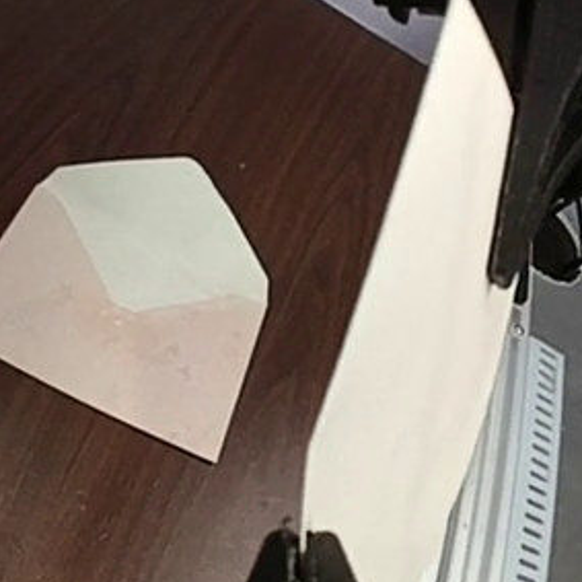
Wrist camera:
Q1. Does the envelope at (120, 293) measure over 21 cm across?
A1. nope

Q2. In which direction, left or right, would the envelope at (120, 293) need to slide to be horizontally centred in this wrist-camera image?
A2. right

